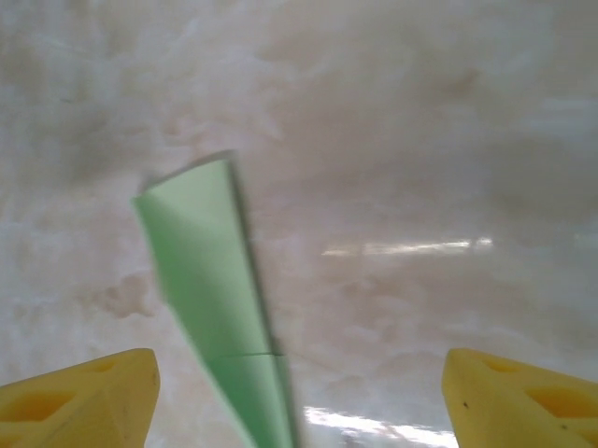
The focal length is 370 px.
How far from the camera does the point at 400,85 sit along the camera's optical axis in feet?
0.486

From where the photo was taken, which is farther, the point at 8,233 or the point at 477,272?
the point at 8,233

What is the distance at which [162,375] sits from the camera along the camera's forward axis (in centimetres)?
21.9

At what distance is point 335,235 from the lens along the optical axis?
6.42 inches

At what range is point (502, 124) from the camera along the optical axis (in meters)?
0.131

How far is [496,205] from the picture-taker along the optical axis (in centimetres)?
13.2

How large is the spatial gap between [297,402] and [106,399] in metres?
0.119

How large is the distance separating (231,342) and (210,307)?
0.022m

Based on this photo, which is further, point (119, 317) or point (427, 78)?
point (119, 317)

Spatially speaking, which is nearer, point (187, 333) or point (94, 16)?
point (187, 333)

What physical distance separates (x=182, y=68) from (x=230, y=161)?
2.59 inches

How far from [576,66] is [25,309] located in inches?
14.99

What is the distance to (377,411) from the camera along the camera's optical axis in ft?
0.506

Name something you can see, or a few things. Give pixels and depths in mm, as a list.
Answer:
- plane (217, 298): 197 mm

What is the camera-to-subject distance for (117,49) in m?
0.235

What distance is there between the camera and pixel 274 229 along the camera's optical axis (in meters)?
0.179

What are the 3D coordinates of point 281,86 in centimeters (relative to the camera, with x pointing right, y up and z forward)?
(-0.8, 6.8, 17.6)

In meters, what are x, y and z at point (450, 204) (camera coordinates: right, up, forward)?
(0.058, 0.009, 0.140)
